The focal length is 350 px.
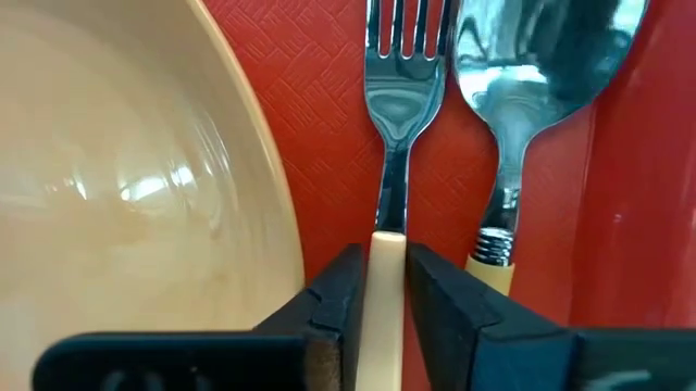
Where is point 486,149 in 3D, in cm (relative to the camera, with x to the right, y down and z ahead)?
(4.1, -1.4, 10.5)

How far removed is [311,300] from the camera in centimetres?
6.8

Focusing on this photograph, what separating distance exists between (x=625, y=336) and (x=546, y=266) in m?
0.082

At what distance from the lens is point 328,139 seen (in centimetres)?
11.3

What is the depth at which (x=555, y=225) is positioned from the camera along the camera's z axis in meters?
0.106

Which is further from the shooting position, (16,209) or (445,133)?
(16,209)

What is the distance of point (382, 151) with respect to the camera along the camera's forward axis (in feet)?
0.360

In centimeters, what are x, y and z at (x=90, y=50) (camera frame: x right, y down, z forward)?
(-8.8, -4.9, 11.7)

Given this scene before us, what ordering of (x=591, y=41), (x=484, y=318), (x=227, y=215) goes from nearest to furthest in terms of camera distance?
(x=484, y=318), (x=591, y=41), (x=227, y=215)

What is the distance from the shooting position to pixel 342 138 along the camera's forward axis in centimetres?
11.2

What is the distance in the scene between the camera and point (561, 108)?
0.096m

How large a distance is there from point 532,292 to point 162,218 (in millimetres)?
127

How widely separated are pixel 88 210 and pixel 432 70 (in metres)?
0.132

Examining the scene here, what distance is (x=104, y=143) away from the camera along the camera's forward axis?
0.125 meters

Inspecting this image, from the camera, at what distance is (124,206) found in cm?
12.6

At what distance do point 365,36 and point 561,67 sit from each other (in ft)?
0.179

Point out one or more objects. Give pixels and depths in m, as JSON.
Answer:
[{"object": "spoon", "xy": [533, 76], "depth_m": 0.096}, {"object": "fork", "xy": [405, 99], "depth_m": 0.101}]

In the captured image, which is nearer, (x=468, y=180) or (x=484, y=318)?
(x=484, y=318)
